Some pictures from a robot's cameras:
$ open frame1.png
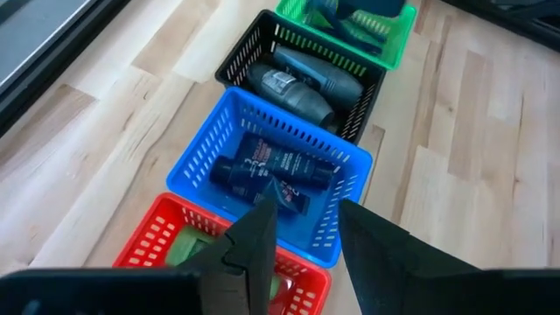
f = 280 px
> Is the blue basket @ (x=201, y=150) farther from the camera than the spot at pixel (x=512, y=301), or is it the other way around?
blue basket @ (x=201, y=150)
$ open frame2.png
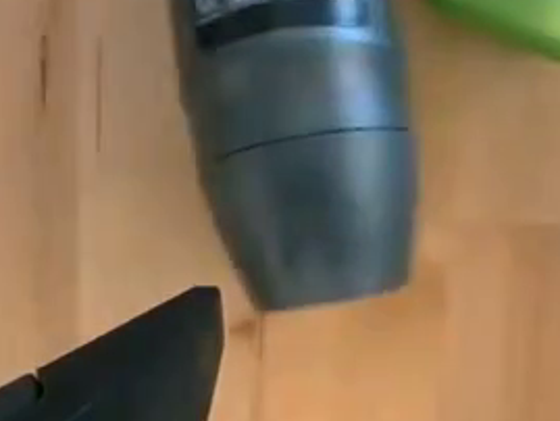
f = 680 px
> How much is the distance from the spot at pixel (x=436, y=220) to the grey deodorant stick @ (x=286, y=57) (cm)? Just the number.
6.2
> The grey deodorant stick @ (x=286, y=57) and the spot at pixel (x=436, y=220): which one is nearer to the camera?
grey deodorant stick @ (x=286, y=57)
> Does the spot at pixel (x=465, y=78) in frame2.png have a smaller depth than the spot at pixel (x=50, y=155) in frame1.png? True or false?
True
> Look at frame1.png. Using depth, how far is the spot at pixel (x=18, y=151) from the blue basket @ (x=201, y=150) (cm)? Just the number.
18.2
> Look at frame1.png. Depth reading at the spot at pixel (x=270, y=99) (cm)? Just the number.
30.8
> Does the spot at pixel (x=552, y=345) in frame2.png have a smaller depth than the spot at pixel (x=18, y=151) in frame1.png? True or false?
True
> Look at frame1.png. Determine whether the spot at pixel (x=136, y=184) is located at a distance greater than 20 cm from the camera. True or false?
True
